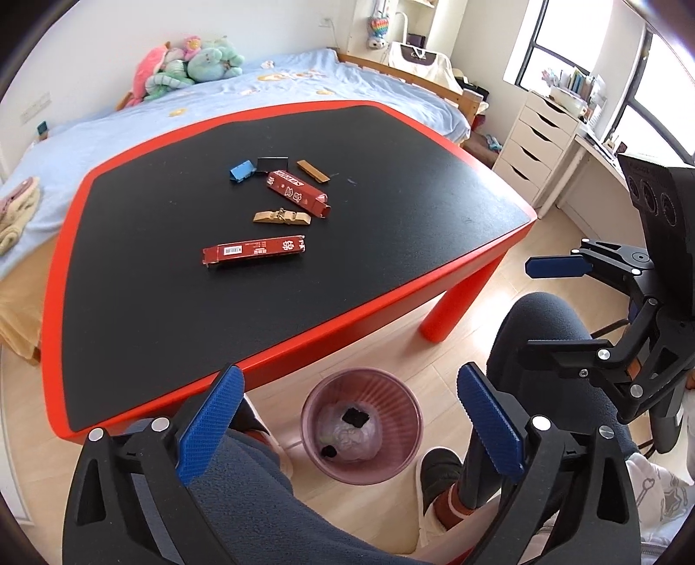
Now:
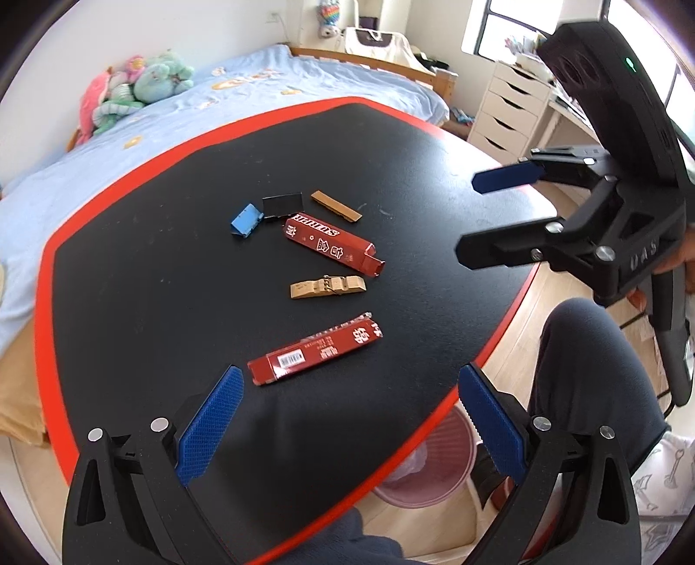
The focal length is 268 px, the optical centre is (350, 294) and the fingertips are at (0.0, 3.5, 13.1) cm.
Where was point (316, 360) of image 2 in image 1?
[250, 254]
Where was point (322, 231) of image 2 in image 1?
[291, 182]
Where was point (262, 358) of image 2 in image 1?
[213, 247]
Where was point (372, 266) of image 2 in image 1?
[319, 208]
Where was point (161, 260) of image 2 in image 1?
[173, 190]
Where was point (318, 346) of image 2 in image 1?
[254, 246]
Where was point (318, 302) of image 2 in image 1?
[271, 227]
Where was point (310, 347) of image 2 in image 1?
[249, 245]
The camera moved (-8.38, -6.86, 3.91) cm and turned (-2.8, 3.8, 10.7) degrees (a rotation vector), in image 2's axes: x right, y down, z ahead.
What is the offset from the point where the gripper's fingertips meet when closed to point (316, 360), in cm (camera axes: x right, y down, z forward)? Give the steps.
Match in image 1: (250, 254)
Lens distortion: small
Without the rotation = (250, 254) rotated by (2.8, -3.8, -10.7) degrees = (221, 261)
Disparity in y = 261 - 360 = -99 px
Pixels from centre = 261 - 294 = -33 px
Depth = (focal length * move down - pixels from centre * move ahead) / disparity = (268 * (-6.86) - (-33) * 3.91) / (-99) = (-1838.48 - (-129.03)) / (-99) = -1709.45 / (-99) = 17.3 cm
Right of the camera = (x - centre x) * depth / focal length = (316 - 350) * 17.3 / 268 = -2.2 cm
Down from the camera = (y - centre y) * depth / focal length = (360 - 294) * 17.3 / 268 = 4.3 cm
Offset = (right, down, depth) - fingertips = (-2.2, 4.3, 17.3) - (0.0, 3.5, 13.1) = (-2.2, 0.8, 4.2) cm
Is that point where the fingertips would close? no
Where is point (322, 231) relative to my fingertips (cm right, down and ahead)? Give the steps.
Match in image 1: (291, 182)
Lens distortion: too large to triangulate
Depth by eye ≈ 22.5 cm
Right of the camera = (x - centre x) * depth / focal length = (322 - 350) * 22.5 / 268 = -2.4 cm
Down from the camera = (y - centre y) * depth / focal length = (231 - 294) * 22.5 / 268 = -5.3 cm
Offset = (right, down, depth) - fingertips = (-2.4, -5.3, 22.5) - (0.0, 3.5, 13.1) = (-2.4, -8.8, 9.4) cm
Is that point where the fingertips would close? no
